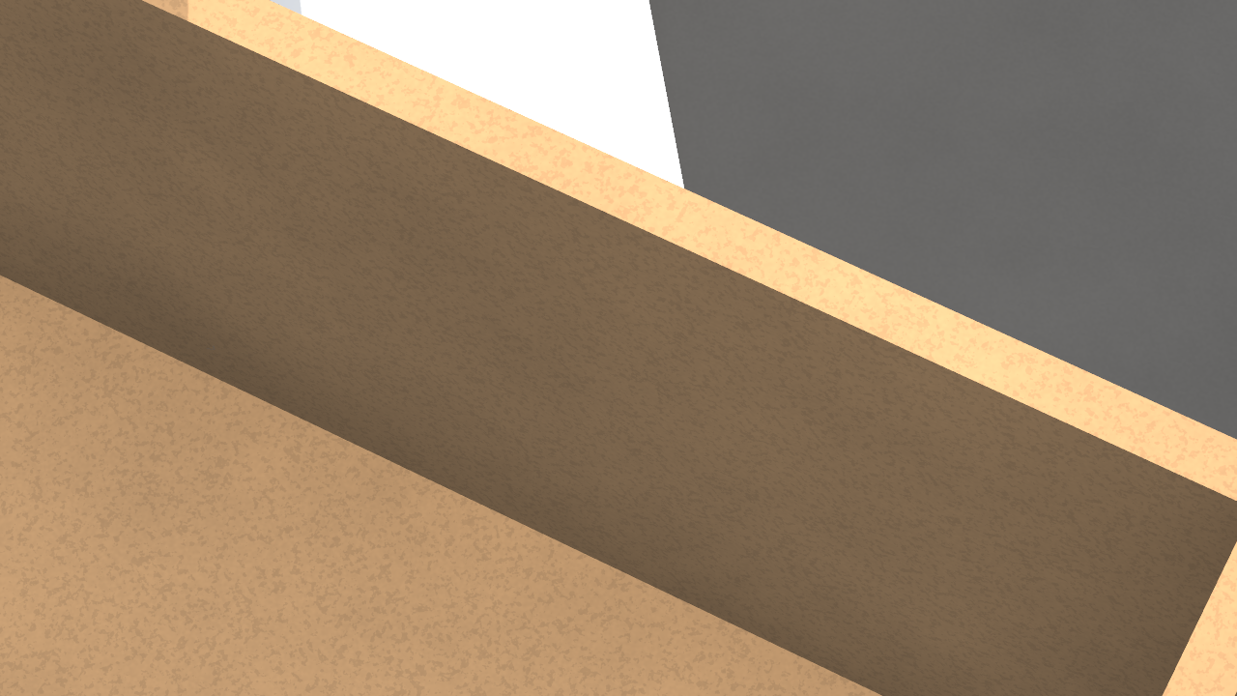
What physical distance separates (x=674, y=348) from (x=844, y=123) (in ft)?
0.434

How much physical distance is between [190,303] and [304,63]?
0.314 feet

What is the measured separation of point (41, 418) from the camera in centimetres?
65.5

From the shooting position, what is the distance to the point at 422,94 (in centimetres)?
54.9

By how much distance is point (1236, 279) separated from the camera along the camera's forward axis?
0.675 m

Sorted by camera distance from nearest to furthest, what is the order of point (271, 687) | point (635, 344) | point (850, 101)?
1. point (635, 344)
2. point (271, 687)
3. point (850, 101)

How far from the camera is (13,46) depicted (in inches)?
23.16

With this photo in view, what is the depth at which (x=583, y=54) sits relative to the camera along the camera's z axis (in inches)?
27.24

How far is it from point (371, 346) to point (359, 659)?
54 mm

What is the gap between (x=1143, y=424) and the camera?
52.7 centimetres

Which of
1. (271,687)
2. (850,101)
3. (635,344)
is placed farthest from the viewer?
(850,101)

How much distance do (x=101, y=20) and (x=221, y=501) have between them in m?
0.110

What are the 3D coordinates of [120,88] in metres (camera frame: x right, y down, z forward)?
(-0.074, -0.038, 0.582)

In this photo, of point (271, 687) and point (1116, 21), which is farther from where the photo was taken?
point (1116, 21)

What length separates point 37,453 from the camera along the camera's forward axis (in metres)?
0.652

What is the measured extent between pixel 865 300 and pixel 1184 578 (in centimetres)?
6.1

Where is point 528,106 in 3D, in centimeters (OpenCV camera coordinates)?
(-1.6, -4.2, 68.7)

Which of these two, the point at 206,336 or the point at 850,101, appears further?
the point at 850,101

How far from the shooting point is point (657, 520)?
24.39 inches

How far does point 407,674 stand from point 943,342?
13.9 centimetres

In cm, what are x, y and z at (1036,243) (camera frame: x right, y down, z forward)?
(7.2, -1.8, 67.8)

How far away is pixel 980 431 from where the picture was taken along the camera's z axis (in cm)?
54.1

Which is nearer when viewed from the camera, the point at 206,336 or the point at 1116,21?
the point at 206,336
